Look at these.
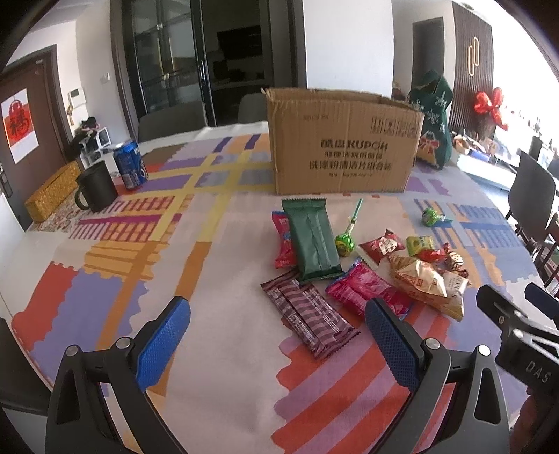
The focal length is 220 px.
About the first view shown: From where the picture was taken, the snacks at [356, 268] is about 21.1 centimetres away.
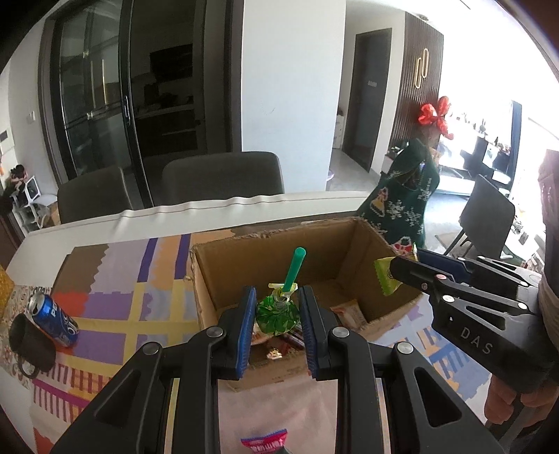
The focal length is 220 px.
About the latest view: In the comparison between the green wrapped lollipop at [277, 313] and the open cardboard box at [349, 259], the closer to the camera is the green wrapped lollipop.
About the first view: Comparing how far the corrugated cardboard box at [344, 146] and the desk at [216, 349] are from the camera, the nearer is the desk.
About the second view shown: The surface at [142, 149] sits 263.7 centimetres from the camera.
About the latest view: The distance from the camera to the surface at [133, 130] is 104.0 centimetres.
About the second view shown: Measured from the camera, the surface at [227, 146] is 125.7 centimetres away.
